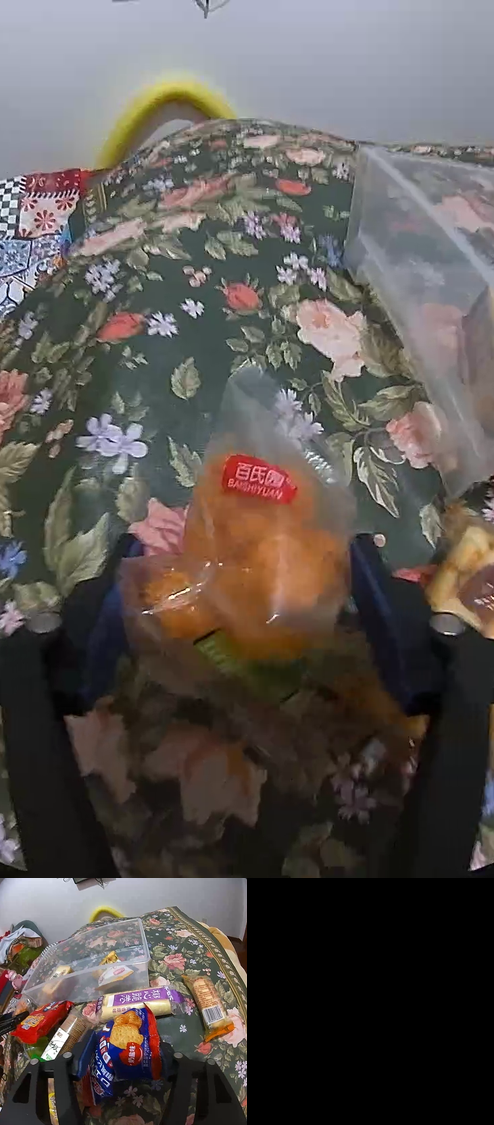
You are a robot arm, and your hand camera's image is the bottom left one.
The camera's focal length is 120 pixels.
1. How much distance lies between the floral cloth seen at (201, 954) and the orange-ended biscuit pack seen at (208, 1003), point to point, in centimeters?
14.0 centimeters
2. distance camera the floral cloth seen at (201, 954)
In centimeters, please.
19.5 centimeters
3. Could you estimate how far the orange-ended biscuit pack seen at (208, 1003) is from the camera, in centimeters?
11.9 centimeters
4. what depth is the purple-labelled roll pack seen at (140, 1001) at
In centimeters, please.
14.5 centimeters
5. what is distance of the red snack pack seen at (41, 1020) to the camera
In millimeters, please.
147 millimeters
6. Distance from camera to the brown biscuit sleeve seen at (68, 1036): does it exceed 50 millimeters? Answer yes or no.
yes
